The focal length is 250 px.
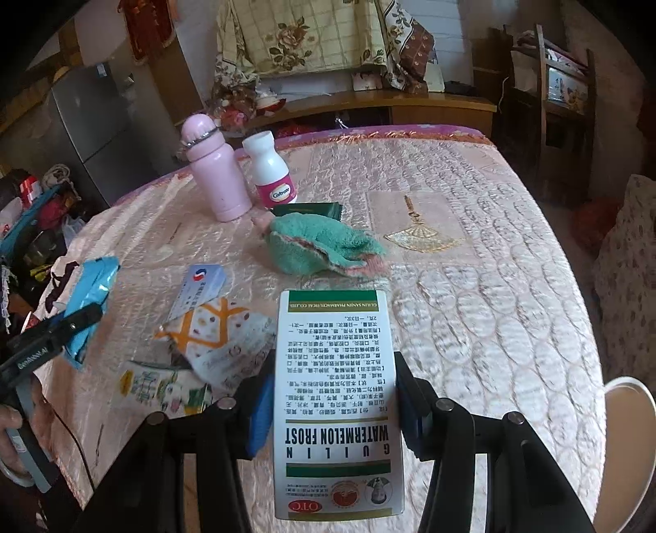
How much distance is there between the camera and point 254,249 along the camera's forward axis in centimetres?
28.8

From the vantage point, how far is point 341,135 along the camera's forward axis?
0.489m

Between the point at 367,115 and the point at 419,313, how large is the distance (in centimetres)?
130.3

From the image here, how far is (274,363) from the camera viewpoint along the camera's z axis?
100 mm

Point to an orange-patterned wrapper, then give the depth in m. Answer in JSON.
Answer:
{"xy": [217, 332], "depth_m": 0.193}

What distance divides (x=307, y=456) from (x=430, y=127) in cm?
62.2

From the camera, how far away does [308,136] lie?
0.539 meters

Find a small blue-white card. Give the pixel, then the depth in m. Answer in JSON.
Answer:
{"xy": [199, 289], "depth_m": 0.237}

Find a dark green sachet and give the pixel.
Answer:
(308,210)

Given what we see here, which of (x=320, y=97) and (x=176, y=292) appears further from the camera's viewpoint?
(x=320, y=97)

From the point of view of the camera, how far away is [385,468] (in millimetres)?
74

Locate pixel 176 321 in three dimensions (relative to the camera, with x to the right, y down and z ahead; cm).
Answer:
(-12.3, 2.6, 17.1)

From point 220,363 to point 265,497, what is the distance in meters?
0.105

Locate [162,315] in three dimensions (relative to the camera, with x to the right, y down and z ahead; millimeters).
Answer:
(-207, 33, 256)

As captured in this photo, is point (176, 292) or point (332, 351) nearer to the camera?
point (332, 351)

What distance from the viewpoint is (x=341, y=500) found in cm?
6.7

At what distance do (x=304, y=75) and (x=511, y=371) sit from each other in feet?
5.435

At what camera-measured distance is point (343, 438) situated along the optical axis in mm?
81

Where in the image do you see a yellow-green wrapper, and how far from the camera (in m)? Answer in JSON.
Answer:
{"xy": [160, 386], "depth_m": 0.153}

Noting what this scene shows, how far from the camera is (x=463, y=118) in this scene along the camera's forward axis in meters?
0.897

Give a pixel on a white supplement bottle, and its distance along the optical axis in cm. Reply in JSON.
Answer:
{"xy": [271, 172], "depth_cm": 28.8}

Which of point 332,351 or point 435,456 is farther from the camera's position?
point 332,351

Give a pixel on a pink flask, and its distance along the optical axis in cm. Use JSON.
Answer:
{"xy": [217, 172], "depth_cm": 28.6}
